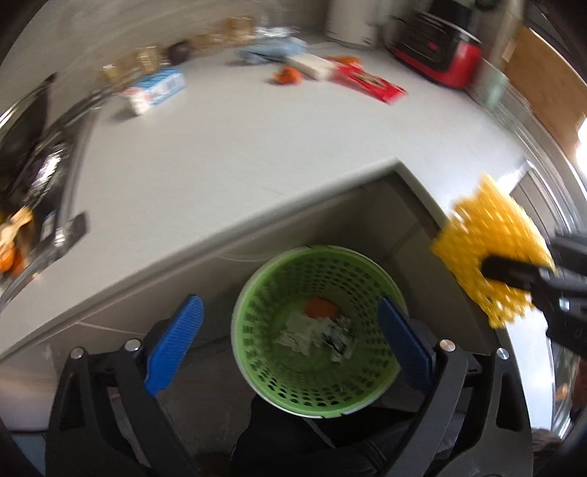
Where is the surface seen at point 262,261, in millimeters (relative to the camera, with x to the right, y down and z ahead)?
(-41, 34, 340)

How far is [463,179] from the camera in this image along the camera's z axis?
0.760 ft

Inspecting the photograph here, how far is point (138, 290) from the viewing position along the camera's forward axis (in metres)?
0.220

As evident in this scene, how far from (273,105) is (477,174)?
31.9 centimetres

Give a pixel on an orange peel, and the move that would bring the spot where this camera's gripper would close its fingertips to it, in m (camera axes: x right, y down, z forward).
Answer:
(320,308), offset (0.078, 0.140, 0.415)

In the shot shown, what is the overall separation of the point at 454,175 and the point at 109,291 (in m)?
0.432

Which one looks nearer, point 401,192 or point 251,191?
point 251,191

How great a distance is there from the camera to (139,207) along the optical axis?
205 mm

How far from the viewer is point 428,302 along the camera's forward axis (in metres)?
0.297

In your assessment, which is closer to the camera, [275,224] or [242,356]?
[275,224]

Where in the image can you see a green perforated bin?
(315, 327)

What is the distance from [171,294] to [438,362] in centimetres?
30.5

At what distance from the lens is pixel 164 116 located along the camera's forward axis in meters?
0.281

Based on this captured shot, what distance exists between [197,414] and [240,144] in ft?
3.588

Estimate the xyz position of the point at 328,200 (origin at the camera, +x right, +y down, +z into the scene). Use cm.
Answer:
(4.6, -4.5, 26.0)

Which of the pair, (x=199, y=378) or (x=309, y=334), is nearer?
(x=309, y=334)

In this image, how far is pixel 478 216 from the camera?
10.3 cm

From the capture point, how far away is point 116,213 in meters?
0.202

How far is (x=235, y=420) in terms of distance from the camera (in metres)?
0.733
